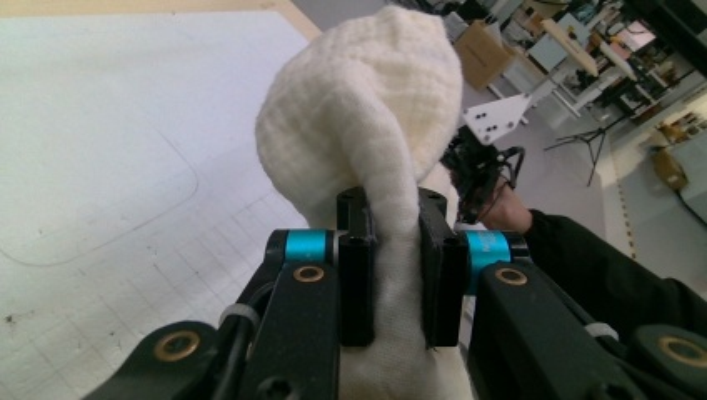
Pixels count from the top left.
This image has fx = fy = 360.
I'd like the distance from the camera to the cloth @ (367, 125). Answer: That's 9.5 cm.
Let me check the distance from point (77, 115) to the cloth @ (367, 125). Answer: 32.1 cm or so.
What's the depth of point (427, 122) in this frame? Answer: Estimated at 11.5 cm.
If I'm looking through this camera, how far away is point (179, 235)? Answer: Roughly 29.5 cm.
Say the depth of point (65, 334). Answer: That's 22.1 cm.
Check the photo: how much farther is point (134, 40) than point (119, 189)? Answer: Estimated 9.9 cm.
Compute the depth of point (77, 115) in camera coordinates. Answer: Looks like 30.4 cm.
